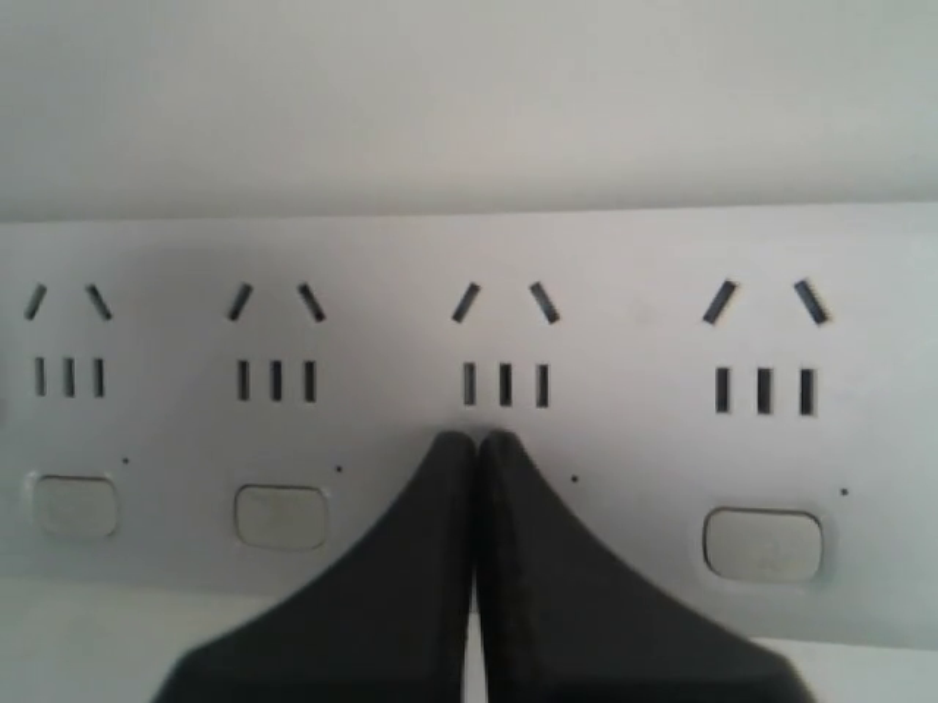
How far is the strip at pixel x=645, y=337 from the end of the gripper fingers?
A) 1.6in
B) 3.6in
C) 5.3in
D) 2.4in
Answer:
A
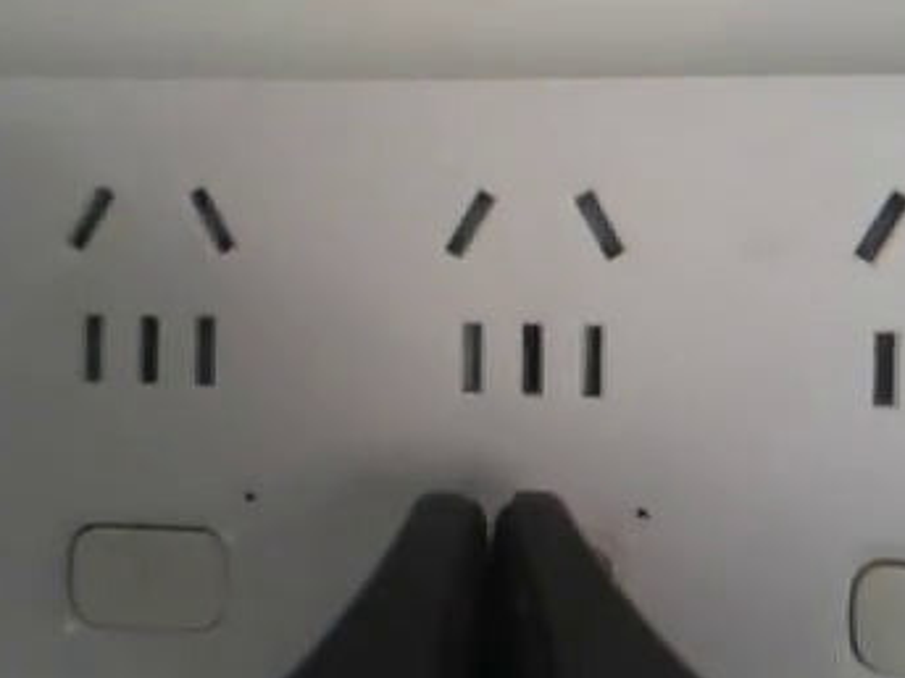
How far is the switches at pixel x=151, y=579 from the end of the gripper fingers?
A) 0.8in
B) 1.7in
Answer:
B
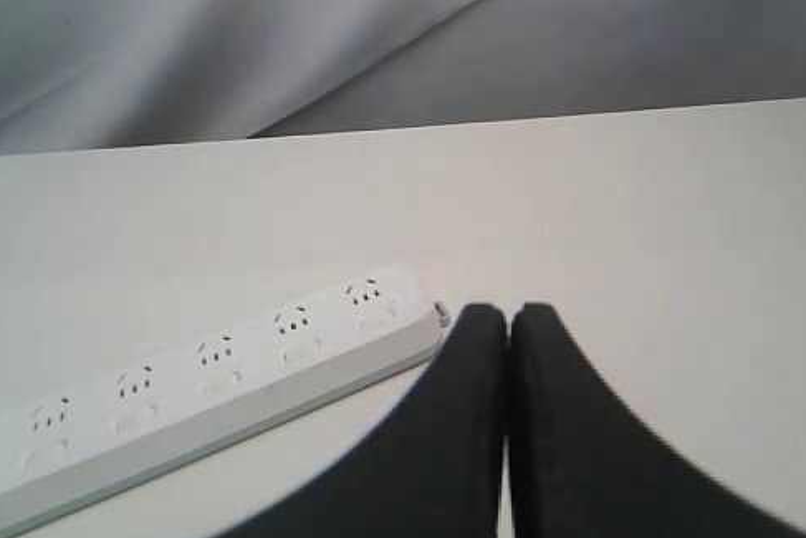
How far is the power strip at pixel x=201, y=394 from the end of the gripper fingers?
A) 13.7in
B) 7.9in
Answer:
A
